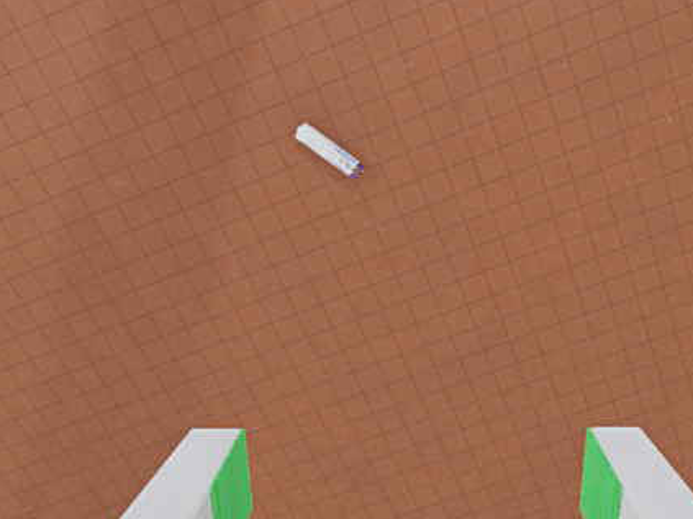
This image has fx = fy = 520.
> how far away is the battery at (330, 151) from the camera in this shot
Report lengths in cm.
31.5
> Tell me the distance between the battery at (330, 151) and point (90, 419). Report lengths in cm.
26.2
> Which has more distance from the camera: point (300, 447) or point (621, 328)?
point (300, 447)
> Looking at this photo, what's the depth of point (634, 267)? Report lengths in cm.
32.5
